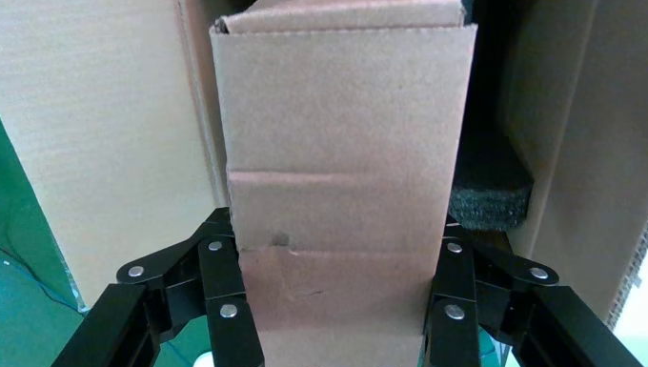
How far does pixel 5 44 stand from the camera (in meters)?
0.246

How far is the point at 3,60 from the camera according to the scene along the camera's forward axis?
0.249m

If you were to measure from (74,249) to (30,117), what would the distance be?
116 mm

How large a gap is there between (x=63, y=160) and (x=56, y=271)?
1.418 meters

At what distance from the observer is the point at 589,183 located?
25.8cm

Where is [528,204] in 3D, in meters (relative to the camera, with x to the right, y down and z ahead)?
(0.174, 0.018, 0.362)

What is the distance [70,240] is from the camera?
326mm

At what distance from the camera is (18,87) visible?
0.260 meters

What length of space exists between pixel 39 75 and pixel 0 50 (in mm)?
24

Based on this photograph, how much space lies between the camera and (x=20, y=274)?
1.455 metres

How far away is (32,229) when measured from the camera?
1.335 m

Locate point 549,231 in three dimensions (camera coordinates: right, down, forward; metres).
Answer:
(0.168, 0.036, 0.317)

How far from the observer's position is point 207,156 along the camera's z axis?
1.179 feet

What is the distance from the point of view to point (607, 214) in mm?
234

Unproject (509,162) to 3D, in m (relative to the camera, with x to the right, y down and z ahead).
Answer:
(0.169, -0.019, 0.387)
